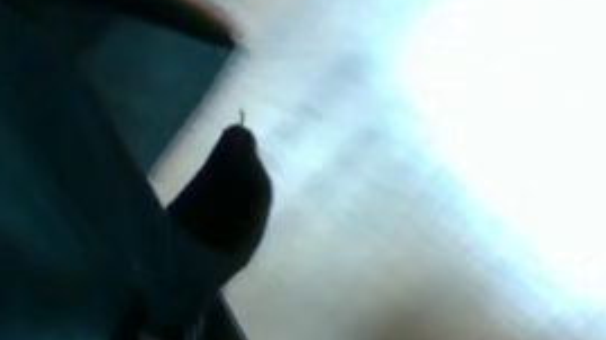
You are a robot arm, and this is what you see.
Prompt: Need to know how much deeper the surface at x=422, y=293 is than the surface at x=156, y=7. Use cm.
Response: roughly 4.4 centimetres

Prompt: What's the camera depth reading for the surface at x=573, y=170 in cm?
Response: roughly 18.6 centimetres

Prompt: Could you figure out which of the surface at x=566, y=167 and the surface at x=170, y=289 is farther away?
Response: the surface at x=566, y=167

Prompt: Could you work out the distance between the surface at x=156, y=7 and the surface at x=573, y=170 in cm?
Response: roughly 10.5 centimetres

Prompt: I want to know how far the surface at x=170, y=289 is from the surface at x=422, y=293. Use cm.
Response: roughly 12.3 centimetres

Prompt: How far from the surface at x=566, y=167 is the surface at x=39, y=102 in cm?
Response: roughly 12.4 centimetres

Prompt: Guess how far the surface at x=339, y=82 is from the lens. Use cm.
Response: roughly 17.1 centimetres

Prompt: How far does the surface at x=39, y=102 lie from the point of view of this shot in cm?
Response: roughly 15.9 centimetres

